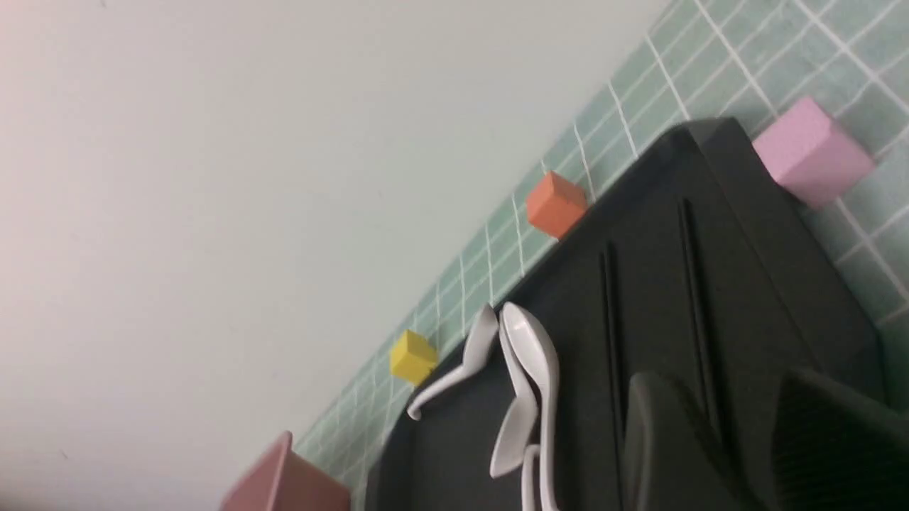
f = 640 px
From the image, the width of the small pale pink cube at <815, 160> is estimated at 46 millimetres.
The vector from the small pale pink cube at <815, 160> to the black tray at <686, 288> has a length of 98 millimetres.
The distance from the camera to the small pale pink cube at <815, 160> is 298 millimetres.
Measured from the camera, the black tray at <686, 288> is 366 millimetres away.
